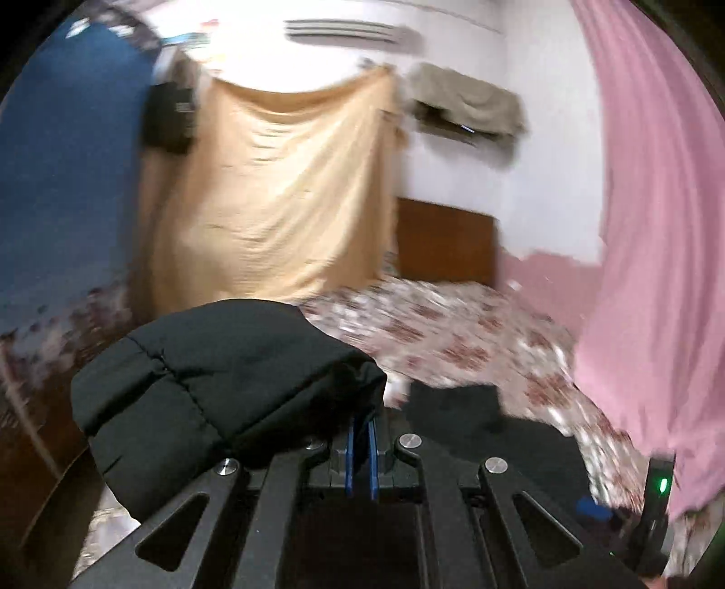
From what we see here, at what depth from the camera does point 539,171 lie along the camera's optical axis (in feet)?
3.96

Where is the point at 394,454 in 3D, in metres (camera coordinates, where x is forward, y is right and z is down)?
(0.076, 0.011, 0.042)

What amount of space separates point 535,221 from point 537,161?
389 mm

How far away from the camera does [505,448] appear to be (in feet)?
1.32

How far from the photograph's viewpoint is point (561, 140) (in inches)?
38.21

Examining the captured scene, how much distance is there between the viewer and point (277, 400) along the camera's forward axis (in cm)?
8.0

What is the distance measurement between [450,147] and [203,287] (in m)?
1.63

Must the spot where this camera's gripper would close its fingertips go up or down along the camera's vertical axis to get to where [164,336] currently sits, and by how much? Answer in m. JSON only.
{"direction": "up", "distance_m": 0.026}

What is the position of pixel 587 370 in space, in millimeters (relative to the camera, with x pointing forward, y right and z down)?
(634, 707, 172)

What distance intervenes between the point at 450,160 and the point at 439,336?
1274 millimetres

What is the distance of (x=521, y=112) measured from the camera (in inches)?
49.30

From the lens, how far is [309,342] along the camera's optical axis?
101mm

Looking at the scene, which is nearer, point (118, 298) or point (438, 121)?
point (118, 298)

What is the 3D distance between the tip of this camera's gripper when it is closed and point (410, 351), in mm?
659

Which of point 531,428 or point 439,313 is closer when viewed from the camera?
point 531,428

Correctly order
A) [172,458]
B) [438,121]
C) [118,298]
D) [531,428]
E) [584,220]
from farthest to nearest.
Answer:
[438,121] > [584,220] > [118,298] > [531,428] > [172,458]

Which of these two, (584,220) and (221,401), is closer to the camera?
(221,401)

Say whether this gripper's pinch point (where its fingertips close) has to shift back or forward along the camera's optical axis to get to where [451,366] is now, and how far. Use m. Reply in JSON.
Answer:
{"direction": "forward", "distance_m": 0.588}

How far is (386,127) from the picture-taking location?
134.3 cm

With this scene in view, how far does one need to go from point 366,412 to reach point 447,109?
5.958ft

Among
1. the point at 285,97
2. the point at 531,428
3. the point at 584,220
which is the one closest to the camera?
the point at 531,428

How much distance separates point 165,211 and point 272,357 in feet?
4.18

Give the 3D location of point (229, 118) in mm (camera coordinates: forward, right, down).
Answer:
(1086, -677, -1041)

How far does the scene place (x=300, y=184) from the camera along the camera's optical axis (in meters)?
1.19

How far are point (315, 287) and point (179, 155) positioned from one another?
3.038 feet

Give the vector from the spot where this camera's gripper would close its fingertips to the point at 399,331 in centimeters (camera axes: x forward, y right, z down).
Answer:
(78.1, 13.5, 2.0)

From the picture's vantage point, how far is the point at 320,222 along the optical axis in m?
1.19
